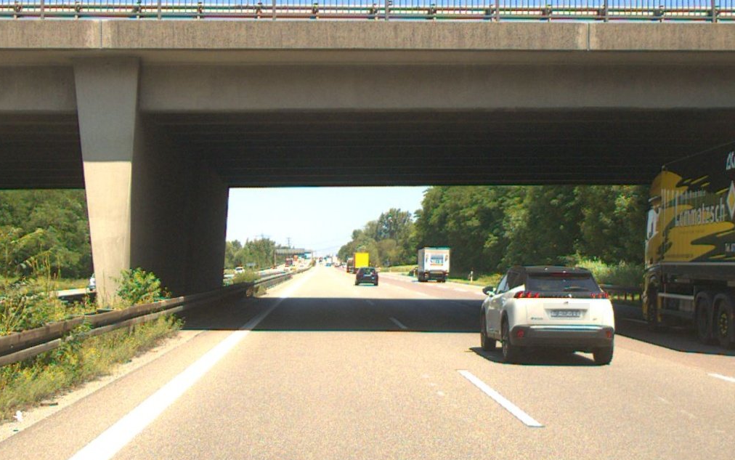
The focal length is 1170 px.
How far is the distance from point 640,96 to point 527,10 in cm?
336

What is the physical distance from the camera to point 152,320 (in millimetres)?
22913

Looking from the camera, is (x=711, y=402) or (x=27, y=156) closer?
(x=711, y=402)

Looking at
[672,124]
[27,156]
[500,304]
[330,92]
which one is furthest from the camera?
[27,156]

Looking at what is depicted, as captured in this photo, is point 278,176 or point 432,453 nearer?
point 432,453

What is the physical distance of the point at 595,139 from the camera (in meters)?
35.9

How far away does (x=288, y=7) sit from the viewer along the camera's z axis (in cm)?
2644

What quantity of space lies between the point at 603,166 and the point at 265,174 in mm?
13665

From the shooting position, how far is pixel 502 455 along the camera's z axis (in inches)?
378

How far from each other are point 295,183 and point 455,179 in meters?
7.21

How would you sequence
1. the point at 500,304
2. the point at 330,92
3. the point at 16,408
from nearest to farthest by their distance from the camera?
the point at 16,408 → the point at 500,304 → the point at 330,92

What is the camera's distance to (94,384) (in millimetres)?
14986

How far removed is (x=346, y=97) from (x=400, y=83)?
1.30m

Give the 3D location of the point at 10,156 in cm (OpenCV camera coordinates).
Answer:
(-1214, -239, 3979)

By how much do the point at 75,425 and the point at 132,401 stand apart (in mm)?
2027

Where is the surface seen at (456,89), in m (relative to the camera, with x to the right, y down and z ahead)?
(2.06, -3.10, 27.19)

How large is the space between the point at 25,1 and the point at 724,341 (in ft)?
52.6

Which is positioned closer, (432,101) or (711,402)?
(711,402)

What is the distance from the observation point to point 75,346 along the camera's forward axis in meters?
14.5

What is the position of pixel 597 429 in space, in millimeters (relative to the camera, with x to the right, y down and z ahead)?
(2189, 1817, 11181)

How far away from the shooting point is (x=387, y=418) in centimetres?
1175

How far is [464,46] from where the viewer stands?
2583 centimetres

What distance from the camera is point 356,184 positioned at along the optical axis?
52.1m
